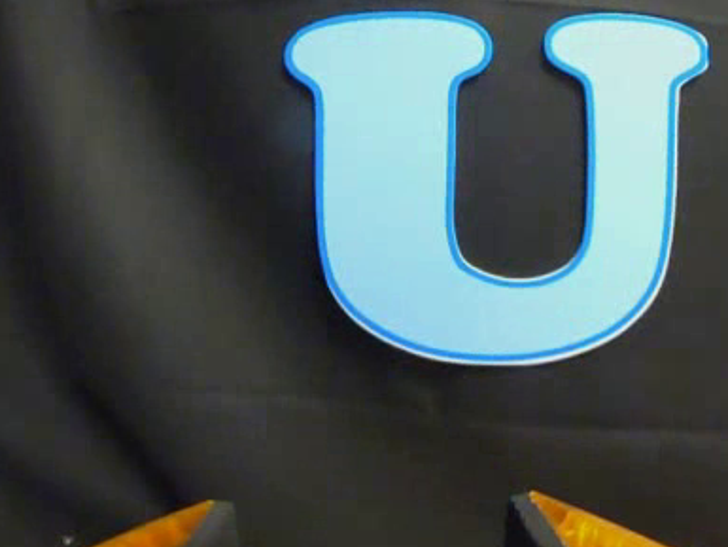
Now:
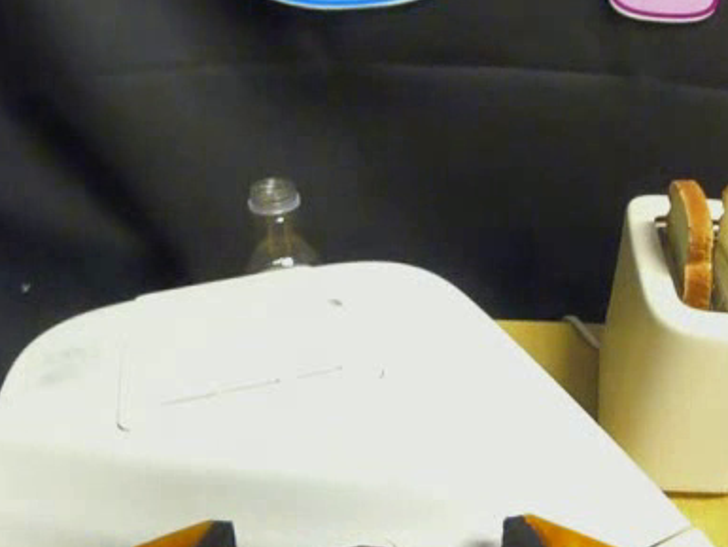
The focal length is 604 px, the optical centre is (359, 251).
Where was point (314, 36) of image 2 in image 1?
[427, 386]
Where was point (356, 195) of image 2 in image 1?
[450, 538]
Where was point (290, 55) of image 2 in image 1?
[394, 400]
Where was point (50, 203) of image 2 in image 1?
[99, 483]
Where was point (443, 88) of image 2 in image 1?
[569, 444]
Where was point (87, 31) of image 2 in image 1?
[154, 323]
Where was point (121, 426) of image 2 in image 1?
out of view
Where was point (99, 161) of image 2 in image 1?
[159, 461]
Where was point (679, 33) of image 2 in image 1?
out of view
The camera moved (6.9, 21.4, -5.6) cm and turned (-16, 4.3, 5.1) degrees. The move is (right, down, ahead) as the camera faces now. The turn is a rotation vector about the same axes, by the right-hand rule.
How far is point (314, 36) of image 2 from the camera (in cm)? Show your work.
In image 1: (427, 386)
Lens distortion: too large to triangulate
Depth ≈ 55.5 cm
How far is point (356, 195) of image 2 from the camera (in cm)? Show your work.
In image 1: (450, 538)
Lens distortion: too large to triangulate
Depth ≈ 63.3 cm
